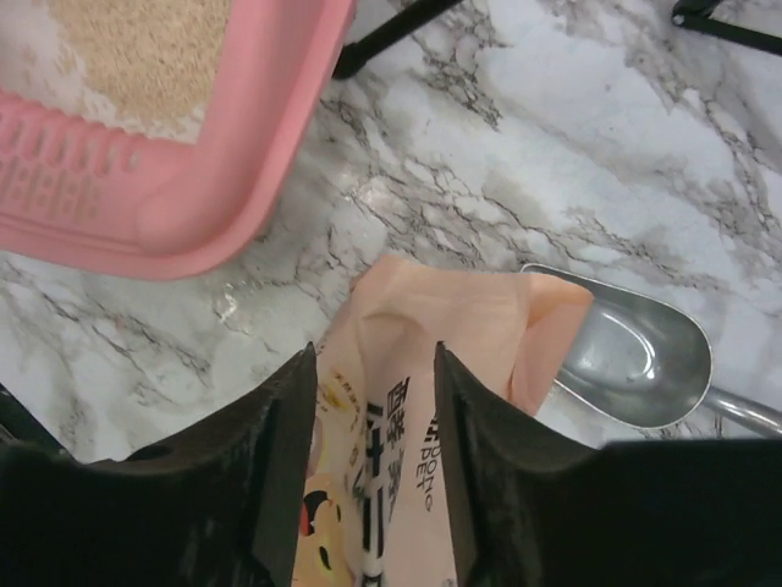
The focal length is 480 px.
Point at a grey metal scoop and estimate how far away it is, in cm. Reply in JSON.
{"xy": [637, 363], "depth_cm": 33.7}
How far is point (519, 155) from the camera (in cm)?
32.9
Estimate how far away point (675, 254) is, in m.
0.335
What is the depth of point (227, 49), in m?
0.211
